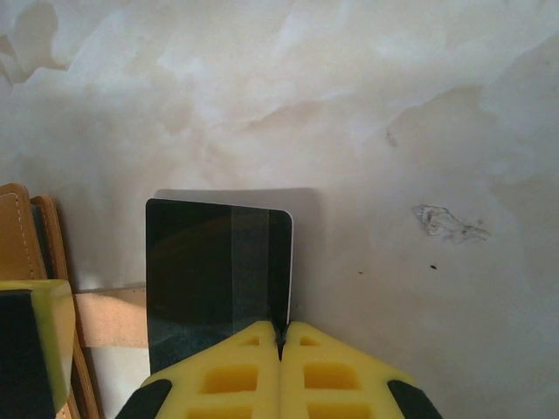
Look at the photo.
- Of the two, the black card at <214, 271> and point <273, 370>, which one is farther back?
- When the black card at <214, 271> and point <273, 370> are compared by camera distance, the farther is the black card at <214, 271>.
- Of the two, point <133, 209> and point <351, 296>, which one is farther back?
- When point <133, 209> and point <351, 296> are compared by camera distance, the farther is point <133, 209>.
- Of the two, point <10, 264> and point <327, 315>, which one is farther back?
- When point <10, 264> and point <327, 315> are compared by camera distance, the farther is point <10, 264>.
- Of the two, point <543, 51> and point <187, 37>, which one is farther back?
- When point <543, 51> and point <187, 37> are compared by camera distance, the farther is point <187, 37>.
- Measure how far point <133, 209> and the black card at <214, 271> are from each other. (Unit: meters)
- Going straight from point <133, 209> to the black card at <214, 271> covers 0.041 metres.
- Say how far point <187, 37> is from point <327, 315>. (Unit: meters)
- From point <187, 37> to point <327, 315> it is 0.092 metres.
